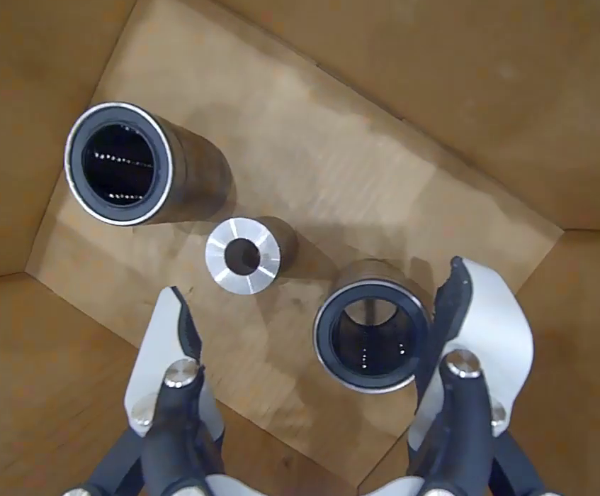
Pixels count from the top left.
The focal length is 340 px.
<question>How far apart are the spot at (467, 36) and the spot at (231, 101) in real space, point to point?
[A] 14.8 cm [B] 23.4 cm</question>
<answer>[A] 14.8 cm</answer>
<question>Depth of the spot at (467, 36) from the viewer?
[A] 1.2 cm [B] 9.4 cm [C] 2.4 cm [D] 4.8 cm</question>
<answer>[B] 9.4 cm</answer>
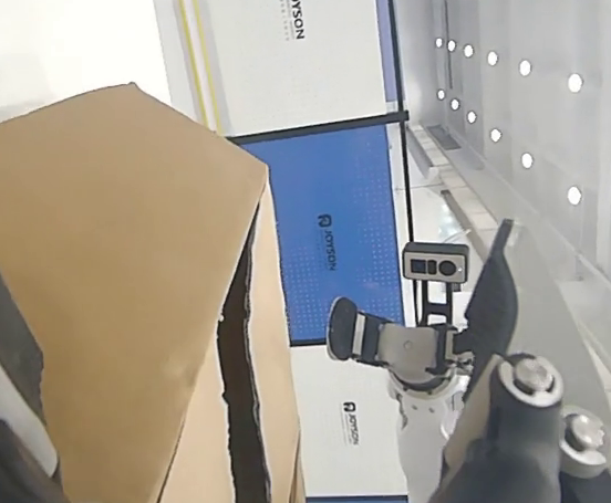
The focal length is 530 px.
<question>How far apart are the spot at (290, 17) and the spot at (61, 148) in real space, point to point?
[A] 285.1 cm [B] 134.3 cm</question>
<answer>[A] 285.1 cm</answer>
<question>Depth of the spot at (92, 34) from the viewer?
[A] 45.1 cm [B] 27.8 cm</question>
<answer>[A] 45.1 cm</answer>
